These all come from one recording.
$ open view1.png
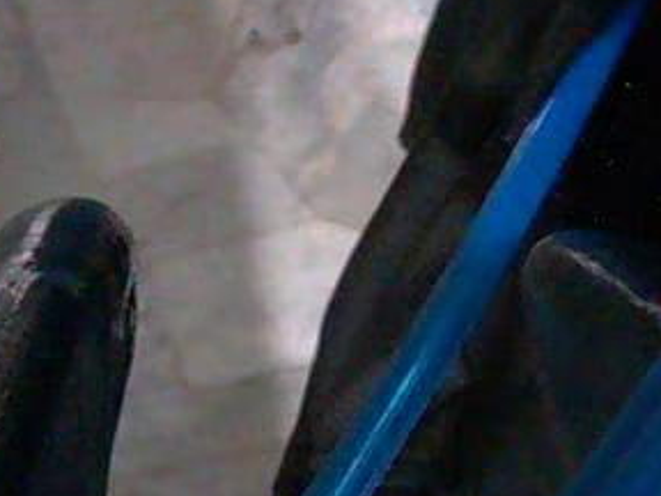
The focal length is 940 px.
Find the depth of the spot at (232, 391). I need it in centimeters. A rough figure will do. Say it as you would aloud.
Eighty-seven centimetres

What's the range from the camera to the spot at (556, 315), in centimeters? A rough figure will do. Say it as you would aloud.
Ten centimetres

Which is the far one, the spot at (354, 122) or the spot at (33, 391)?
The spot at (354, 122)

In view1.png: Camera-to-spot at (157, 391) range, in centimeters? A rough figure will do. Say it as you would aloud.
Eighty-seven centimetres

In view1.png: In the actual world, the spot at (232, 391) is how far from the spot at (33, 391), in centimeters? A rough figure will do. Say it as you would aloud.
Eighty-one centimetres

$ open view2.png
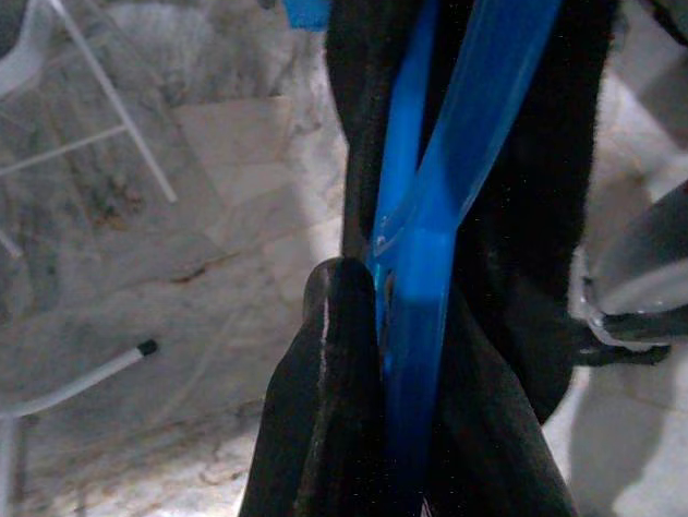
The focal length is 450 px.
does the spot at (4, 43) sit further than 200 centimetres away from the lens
No

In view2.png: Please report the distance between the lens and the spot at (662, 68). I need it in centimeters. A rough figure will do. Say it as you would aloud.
Ninety-four centimetres

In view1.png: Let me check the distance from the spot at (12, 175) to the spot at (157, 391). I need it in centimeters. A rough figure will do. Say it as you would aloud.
Thirty-one centimetres

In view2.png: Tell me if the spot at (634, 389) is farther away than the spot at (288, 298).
No

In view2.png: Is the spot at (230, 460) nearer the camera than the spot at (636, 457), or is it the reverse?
The spot at (636, 457)

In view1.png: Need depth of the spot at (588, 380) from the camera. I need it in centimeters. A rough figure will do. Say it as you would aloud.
Nine centimetres

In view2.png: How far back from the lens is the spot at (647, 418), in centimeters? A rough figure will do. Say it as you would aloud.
Sixty-six centimetres

